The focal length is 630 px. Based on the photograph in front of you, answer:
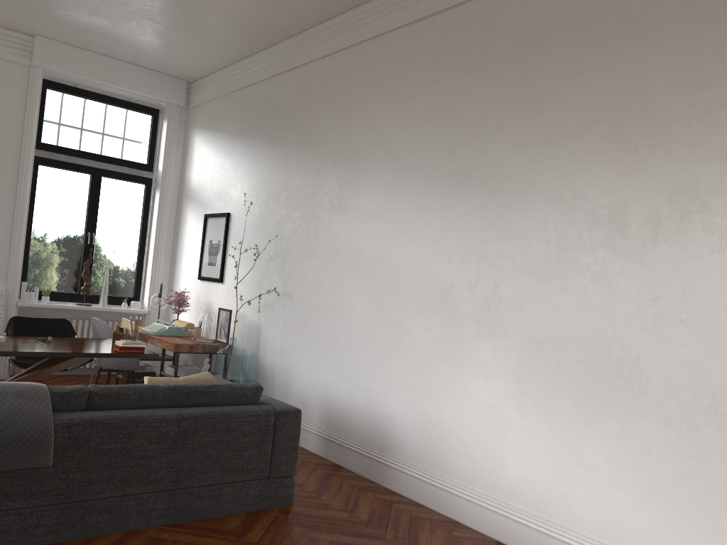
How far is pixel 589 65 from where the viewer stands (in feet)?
12.4

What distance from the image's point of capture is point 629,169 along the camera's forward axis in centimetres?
352

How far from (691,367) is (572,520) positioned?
1123 mm

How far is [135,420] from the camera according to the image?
3.52 metres

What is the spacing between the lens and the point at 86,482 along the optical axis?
3366 millimetres

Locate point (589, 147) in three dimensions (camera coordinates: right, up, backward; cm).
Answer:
(134, 82, -372)

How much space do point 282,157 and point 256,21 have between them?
134cm

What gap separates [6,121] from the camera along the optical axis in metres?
7.20

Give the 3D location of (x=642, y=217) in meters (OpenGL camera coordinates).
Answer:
(1.52, 0.37, -3.43)

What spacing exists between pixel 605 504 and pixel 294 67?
494 cm

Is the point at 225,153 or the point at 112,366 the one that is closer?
the point at 112,366

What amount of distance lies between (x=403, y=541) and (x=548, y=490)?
92 centimetres

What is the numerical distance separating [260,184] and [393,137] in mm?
2136

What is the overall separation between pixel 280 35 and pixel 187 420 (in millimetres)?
4372

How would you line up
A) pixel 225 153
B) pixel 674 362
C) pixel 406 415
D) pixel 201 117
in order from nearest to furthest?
pixel 674 362 < pixel 406 415 < pixel 225 153 < pixel 201 117

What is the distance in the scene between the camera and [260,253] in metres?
6.65

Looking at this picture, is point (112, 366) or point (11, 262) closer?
point (112, 366)

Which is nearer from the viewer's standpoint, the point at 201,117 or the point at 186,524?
the point at 186,524

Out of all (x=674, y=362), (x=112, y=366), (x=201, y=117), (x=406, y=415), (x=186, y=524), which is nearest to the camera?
(x=674, y=362)

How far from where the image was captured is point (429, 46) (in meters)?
4.88

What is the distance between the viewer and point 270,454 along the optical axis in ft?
13.4

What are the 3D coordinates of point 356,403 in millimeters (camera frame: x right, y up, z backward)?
(-56, -968, -5199)

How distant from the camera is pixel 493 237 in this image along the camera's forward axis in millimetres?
4231
